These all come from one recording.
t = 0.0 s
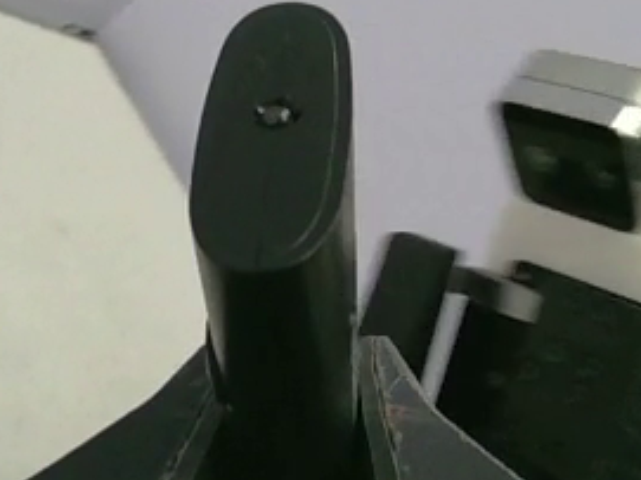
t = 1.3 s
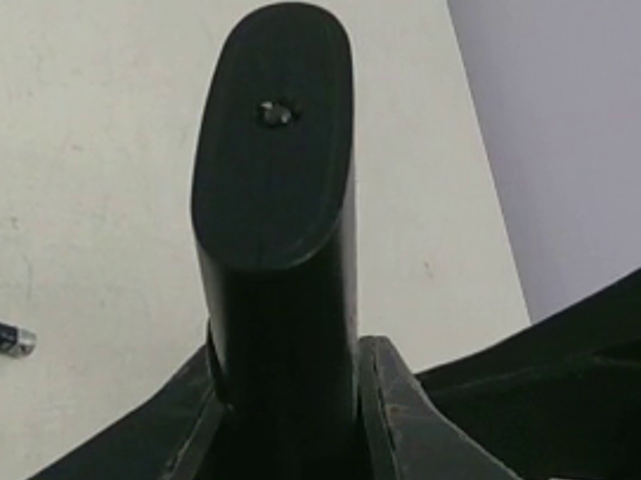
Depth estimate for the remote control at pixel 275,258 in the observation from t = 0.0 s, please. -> I'd say 7.9 centimetres.
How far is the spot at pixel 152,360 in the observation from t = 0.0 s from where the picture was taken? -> Close to 70.5 centimetres.
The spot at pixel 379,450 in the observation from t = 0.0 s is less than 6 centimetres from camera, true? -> No
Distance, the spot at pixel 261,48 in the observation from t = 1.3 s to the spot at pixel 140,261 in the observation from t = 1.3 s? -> About 37.3 centimetres apart.
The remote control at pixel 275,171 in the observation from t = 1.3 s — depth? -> It's about 8.3 centimetres away.
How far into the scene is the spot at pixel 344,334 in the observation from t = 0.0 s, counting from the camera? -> Roughly 9.0 centimetres from the viewpoint.
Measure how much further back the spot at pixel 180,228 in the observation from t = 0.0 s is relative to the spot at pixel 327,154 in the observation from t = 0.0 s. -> 80.2 centimetres more distance.
